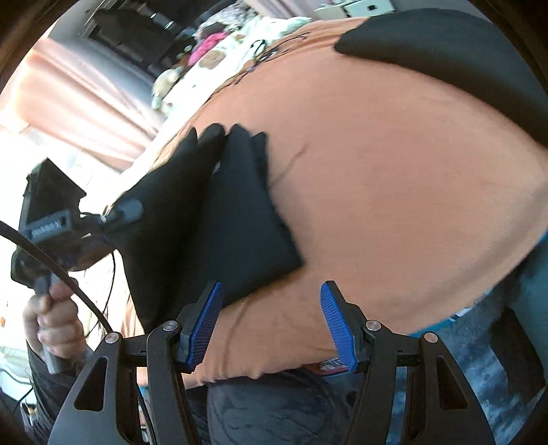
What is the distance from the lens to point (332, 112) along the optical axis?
8.98 inches

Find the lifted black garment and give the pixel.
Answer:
[223, 219]

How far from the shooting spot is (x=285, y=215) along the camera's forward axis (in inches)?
8.26

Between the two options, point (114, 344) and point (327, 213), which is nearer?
point (114, 344)

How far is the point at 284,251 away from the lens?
0.602 feet

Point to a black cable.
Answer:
(69, 279)

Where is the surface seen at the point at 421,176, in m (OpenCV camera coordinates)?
(0.127, -0.050, 0.144)

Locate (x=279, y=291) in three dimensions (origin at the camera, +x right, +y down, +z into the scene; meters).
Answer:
(0.006, 0.049, 0.181)

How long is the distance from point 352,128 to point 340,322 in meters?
0.204

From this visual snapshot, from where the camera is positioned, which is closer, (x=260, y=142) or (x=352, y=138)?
(x=352, y=138)

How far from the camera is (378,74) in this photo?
20.8 cm

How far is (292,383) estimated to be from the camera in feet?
0.637

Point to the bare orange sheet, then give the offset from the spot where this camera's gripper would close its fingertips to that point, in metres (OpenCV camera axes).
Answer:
(394, 188), offset (0.102, -0.076, 0.027)

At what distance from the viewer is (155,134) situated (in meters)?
1.308

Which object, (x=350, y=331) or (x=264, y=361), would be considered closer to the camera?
(x=350, y=331)

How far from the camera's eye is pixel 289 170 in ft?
0.755

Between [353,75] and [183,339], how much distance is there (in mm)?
359

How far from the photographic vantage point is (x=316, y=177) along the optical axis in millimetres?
206

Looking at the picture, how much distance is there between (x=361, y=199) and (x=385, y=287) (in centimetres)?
7.7

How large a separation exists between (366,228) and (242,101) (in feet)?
1.322
